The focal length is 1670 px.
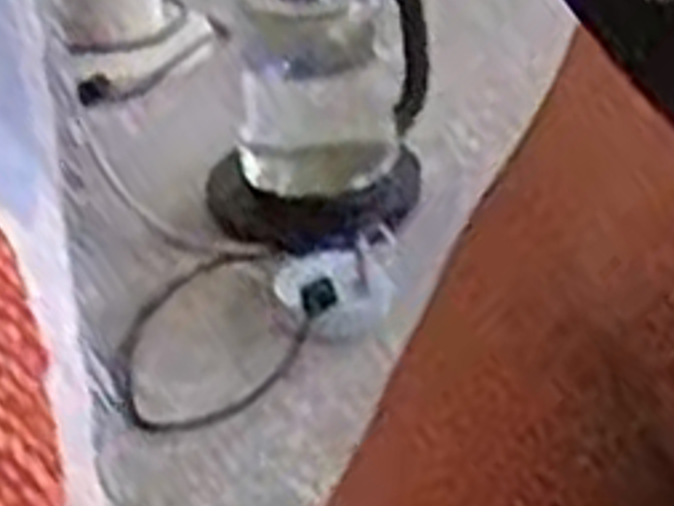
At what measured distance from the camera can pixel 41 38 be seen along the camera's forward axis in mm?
1106

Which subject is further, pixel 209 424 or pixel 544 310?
pixel 209 424

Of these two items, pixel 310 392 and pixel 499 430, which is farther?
pixel 310 392

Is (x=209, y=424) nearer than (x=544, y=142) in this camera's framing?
No

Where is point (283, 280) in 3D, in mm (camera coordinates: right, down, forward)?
(-46, 24, 1438)

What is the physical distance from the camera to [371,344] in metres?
1.401

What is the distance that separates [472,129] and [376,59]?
9.71 inches

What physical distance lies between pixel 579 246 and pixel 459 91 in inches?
52.94

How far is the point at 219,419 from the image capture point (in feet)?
4.377

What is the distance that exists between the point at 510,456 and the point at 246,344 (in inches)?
39.05

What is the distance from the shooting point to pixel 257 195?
1.550m

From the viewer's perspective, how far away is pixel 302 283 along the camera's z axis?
142.4cm

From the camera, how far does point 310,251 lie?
1.460 metres

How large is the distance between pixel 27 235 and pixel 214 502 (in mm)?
481

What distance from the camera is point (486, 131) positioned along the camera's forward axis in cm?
174.7

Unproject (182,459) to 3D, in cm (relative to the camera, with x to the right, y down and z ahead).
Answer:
(-12.1, 16.1, 130.4)

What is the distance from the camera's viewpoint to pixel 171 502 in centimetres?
127.6

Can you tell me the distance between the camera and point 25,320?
0.780m

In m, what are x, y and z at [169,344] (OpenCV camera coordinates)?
(-0.140, 0.077, 1.402)

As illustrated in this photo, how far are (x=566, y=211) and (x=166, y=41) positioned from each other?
60.51 inches

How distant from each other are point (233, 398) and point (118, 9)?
2.055 feet
